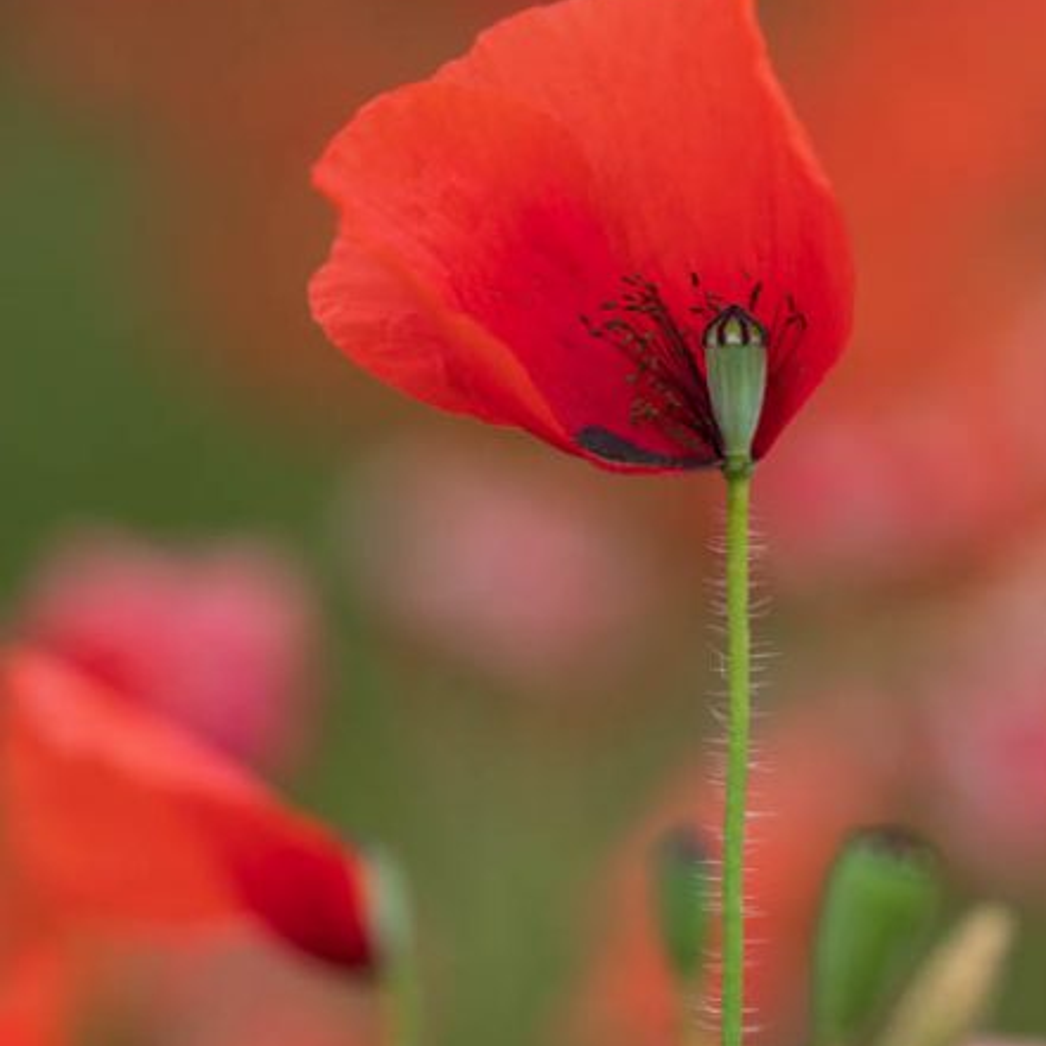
Relative to the camera, the red poppy flower at (591, 221) sits at a depth of 515 mm.
The breadth of the red poppy flower at (591, 221) is about 50 mm.
In the real scene, the red poppy flower at (591, 221) and the flower stem at (736, 1042) are separated by 84 mm, point to point.
